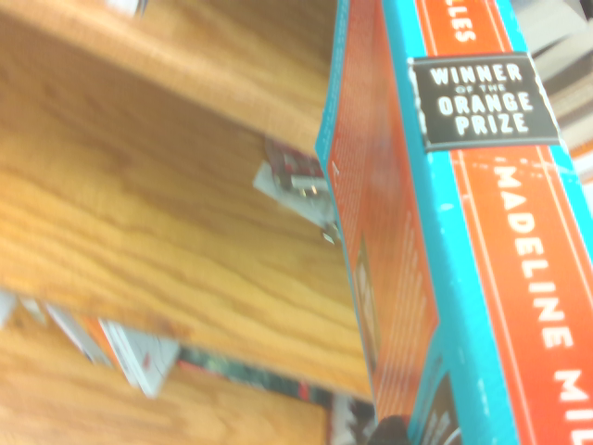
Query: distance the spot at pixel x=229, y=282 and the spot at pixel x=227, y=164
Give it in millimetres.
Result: Approximately 172 millimetres.
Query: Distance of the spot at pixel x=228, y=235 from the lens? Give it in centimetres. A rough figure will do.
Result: Approximately 68 centimetres.
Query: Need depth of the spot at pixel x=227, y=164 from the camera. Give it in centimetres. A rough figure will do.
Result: Approximately 74 centimetres.
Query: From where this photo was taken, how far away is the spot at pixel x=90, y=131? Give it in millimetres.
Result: Approximately 675 millimetres.
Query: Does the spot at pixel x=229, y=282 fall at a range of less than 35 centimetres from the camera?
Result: No.
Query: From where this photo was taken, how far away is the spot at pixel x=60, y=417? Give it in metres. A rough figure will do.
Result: Approximately 0.85 metres.
